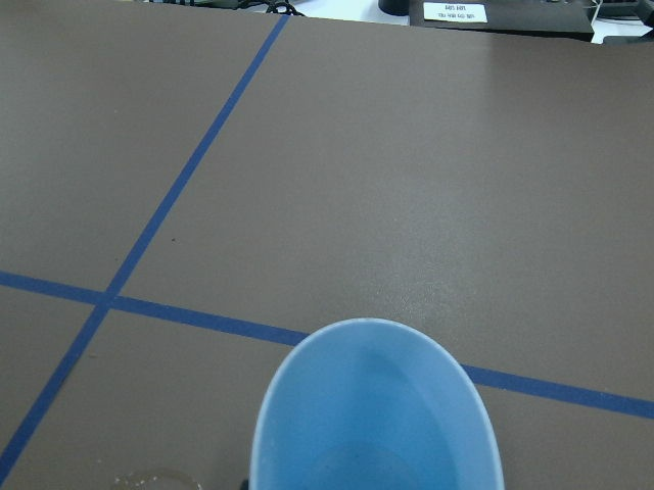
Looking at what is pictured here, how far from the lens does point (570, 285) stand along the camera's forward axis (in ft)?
1.009

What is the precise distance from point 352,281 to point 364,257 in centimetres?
2.1

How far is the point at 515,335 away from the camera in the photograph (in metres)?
0.286

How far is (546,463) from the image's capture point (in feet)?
0.787

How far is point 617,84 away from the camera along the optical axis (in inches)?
17.58

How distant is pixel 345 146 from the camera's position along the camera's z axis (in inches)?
15.64

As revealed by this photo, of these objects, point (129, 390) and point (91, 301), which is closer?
point (129, 390)

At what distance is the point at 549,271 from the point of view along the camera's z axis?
31.5cm

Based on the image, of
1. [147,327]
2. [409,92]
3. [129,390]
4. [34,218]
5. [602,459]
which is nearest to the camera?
[602,459]

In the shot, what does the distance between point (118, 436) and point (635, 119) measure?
46.6cm

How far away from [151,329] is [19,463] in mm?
94

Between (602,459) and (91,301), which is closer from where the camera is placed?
(602,459)

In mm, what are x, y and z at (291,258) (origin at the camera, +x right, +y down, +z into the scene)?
(-24, 11, 325)

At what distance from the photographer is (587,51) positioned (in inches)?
19.00

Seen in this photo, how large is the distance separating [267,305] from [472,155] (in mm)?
212

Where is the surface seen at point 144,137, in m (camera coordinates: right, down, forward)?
(-0.159, -0.092, 0.410)

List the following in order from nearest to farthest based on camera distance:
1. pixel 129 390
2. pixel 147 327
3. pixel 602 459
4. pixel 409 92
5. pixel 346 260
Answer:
pixel 602 459 < pixel 129 390 < pixel 147 327 < pixel 346 260 < pixel 409 92

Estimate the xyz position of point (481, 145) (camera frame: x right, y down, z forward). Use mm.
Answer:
(129, -82, 395)

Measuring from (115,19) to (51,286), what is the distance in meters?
0.374

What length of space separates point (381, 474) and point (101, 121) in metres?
0.375

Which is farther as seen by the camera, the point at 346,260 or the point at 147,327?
the point at 346,260

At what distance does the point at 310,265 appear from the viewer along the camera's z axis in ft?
1.052

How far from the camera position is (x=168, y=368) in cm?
27.7
